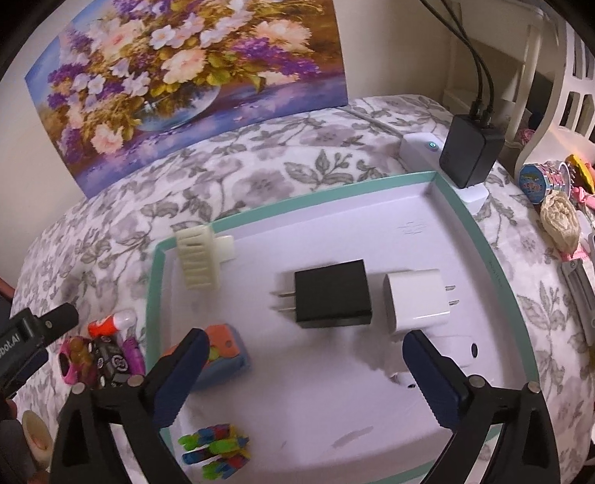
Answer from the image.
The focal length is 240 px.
How far is the surface at (434, 437) from the surface at (363, 111)?
around 0.426 metres
how much further is the surface at (238, 80) than the surface at (399, 328) from the cam
around 0.167 metres
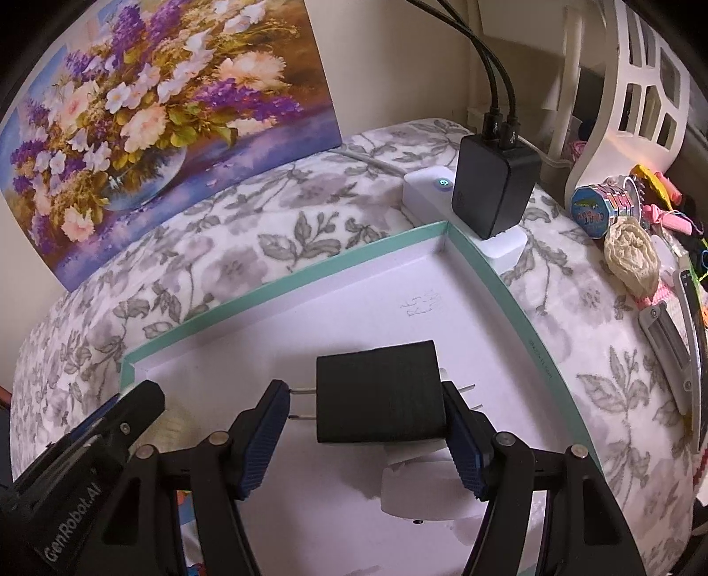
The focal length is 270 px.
How far is the surface at (159, 143) from the surface at (474, 193)?
around 0.373 metres
how much further is the surface at (446, 139) than the surface at (474, 193) from the cam
around 0.152 metres
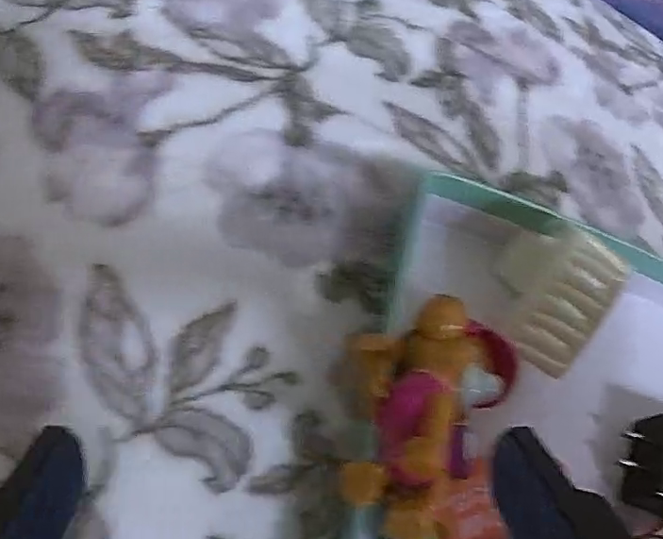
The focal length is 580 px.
How far is the surface at (393, 357) from the surface at (392, 481)?
around 0.037 metres
how much further is the surface at (189, 209) than the surface at (389, 343) from the cam
around 0.043 metres
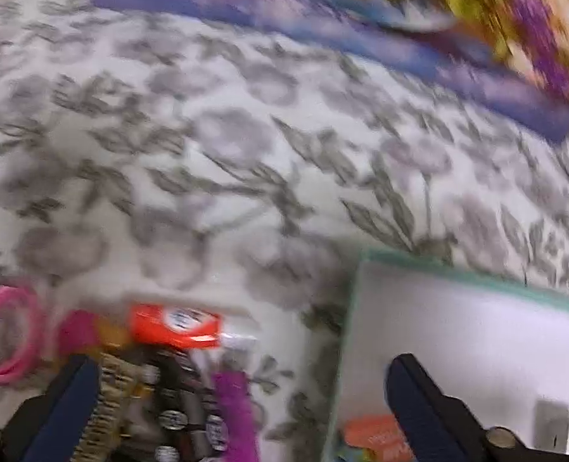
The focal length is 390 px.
How far is the surface at (246, 229) from the surface at (164, 91)?
around 0.152 metres
how much further is the surface at (164, 91) than the surface at (246, 229) from the cam
around 0.051 metres
